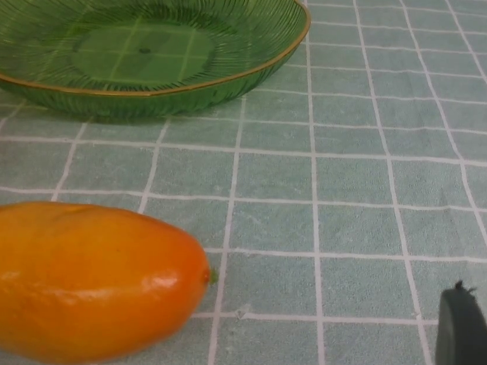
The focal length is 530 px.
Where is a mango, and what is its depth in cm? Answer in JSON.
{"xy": [59, 281], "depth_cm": 18.8}
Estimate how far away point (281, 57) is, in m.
0.351
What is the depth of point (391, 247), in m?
0.284
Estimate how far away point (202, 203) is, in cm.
29.7
